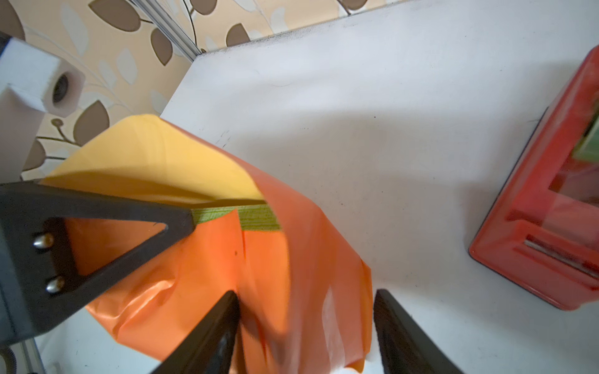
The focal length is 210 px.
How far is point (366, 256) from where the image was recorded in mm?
209

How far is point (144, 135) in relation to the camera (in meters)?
0.107

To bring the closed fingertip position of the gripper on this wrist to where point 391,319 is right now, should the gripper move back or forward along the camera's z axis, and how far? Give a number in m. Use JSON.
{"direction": "back", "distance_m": 0.022}

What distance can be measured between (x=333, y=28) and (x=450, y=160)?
324mm

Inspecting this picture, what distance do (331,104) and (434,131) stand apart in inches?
5.71

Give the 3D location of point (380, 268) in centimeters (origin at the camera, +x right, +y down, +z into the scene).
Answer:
(7.1, 7.7, 19.9)

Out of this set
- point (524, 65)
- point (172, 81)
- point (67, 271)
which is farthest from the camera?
point (172, 81)

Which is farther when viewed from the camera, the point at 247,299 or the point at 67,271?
the point at 67,271

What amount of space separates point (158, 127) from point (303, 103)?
26.6 cm

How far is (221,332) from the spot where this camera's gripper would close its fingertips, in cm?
3.5

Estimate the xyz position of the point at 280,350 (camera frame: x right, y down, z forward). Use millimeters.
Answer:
(-10, 60, 79)

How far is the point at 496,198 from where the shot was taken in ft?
0.590

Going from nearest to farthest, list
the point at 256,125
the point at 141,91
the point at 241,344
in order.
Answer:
the point at 241,344
the point at 256,125
the point at 141,91

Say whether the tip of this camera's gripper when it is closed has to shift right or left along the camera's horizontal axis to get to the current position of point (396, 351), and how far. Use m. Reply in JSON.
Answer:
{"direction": "right", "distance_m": 0.027}

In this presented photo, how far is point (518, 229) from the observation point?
0.119 metres

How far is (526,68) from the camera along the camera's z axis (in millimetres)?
215

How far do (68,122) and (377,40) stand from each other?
682 mm

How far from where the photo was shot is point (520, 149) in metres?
0.188

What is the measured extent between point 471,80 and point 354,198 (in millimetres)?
180

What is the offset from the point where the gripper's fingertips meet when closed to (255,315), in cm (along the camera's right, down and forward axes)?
(-1.9, 0.0, -0.9)

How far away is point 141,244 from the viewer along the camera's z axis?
0.390 feet

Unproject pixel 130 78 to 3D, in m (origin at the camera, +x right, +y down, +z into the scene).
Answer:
(-0.476, -0.263, 0.565)

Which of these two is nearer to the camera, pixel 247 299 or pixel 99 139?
pixel 247 299

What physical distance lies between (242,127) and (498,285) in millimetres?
389

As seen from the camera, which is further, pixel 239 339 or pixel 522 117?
pixel 522 117

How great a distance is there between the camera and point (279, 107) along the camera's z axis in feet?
1.198

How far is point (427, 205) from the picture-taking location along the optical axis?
0.668 feet
